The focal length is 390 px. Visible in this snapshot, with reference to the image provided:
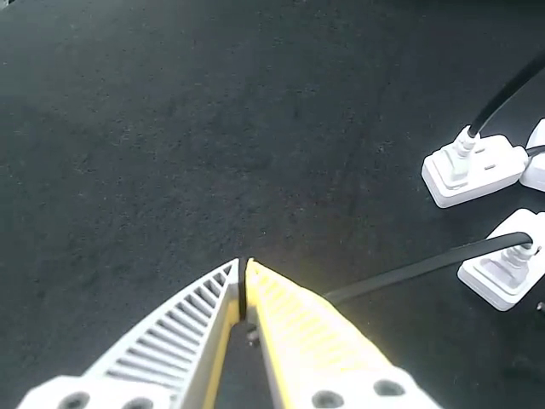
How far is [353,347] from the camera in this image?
0.286 ft

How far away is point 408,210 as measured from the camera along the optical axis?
0.234 metres

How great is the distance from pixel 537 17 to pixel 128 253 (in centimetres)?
37.9

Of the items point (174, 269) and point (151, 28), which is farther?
point (151, 28)

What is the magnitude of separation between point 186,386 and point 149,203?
0.184m

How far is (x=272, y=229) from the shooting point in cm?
23.2

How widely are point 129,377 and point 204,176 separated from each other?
18.6 cm

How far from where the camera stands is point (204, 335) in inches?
3.58

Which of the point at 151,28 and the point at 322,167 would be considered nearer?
the point at 322,167

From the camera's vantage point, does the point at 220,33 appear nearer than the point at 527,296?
No

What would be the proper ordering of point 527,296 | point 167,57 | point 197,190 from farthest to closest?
point 167,57
point 197,190
point 527,296

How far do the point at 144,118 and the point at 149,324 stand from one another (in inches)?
8.79

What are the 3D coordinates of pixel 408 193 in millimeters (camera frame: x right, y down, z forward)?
(90, -4, 240)

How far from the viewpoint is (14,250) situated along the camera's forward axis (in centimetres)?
23.5

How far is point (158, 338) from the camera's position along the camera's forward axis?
89 millimetres

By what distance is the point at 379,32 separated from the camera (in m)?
0.325

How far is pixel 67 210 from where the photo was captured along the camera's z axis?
9.75 inches

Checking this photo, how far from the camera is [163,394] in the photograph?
6.9cm

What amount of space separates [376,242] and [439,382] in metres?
0.076

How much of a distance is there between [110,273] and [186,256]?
44 millimetres

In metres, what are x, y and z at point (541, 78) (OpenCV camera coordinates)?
(0.207, -0.090, 0.287)

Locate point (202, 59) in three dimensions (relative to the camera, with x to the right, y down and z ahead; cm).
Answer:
(-5.0, -11.5, 31.9)

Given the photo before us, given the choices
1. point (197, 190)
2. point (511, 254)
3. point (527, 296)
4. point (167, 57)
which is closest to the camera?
point (511, 254)
